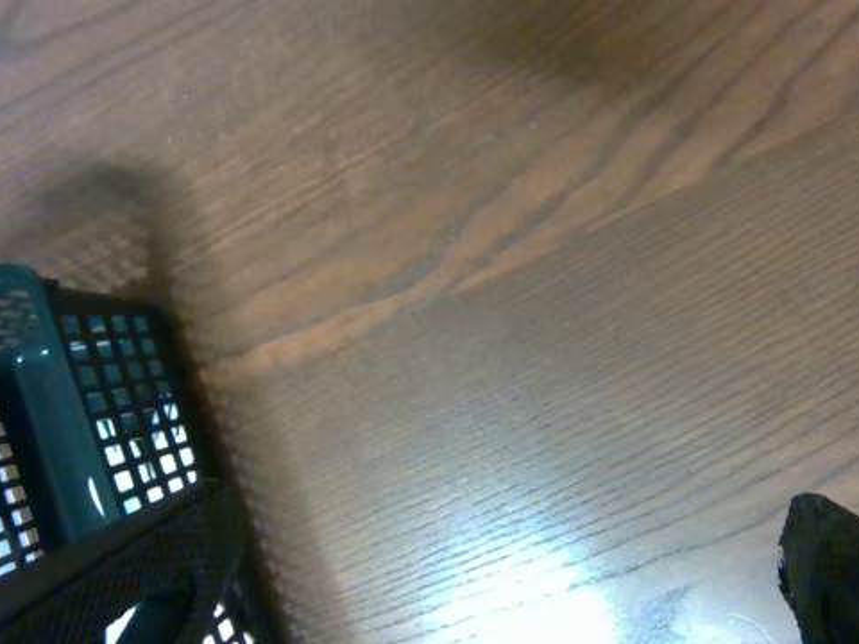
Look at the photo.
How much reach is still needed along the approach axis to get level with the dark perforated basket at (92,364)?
15.1 centimetres
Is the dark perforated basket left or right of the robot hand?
Left
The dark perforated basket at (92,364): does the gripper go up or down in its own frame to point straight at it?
Down
